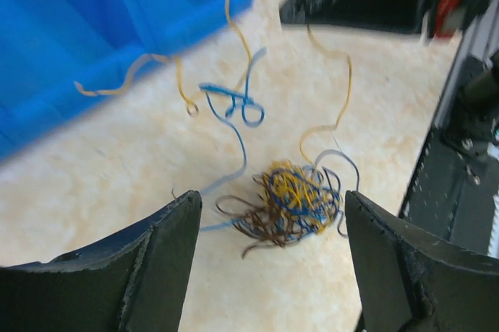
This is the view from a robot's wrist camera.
How far away along the pointing direction is the blue bin located at (53, 35) from the gripper fingertips?
1: 24.5 cm
2: 12.3 cm
1
Looking at the gripper, is the blue bin located at (53, 35) off to its left or its right?
1: left
2: right
1
